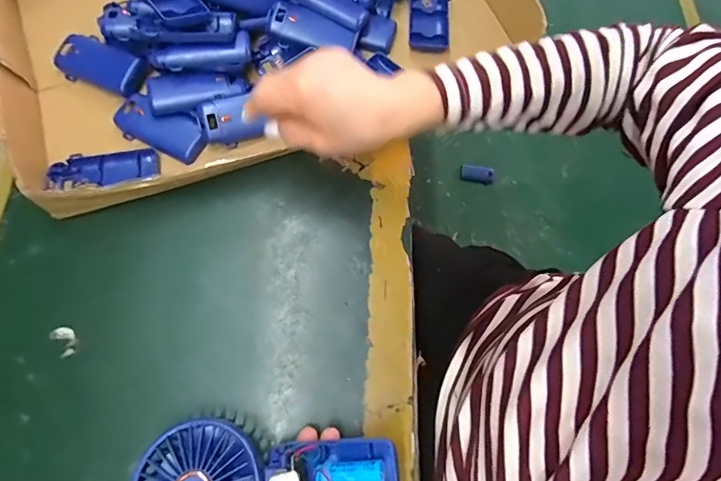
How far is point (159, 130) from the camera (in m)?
0.416
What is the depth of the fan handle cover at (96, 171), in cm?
40.5
